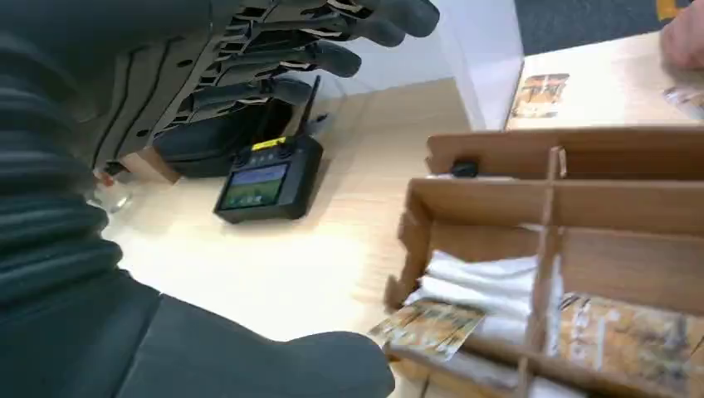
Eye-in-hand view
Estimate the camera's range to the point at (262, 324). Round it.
roughly 41 cm
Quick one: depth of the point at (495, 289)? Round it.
roughly 26 cm
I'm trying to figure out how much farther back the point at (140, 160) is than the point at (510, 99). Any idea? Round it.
roughly 25 cm
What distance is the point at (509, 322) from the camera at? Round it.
roughly 25 cm
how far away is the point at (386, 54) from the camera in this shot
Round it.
roughly 62 cm
